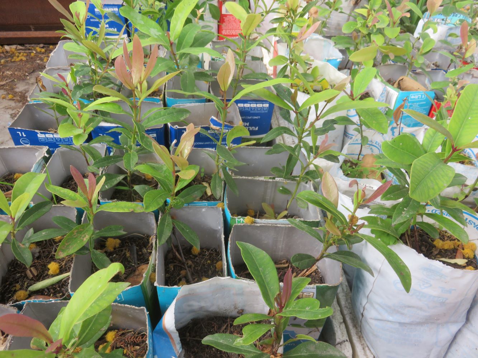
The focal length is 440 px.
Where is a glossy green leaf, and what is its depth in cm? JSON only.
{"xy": [261, 271], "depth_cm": 40.6}
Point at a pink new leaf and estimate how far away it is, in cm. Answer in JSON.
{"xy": [137, 61], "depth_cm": 43.3}
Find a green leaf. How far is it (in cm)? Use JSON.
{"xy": [90, 298], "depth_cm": 32.8}
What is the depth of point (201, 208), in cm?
56.8
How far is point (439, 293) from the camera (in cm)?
48.4
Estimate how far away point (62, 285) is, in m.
0.520
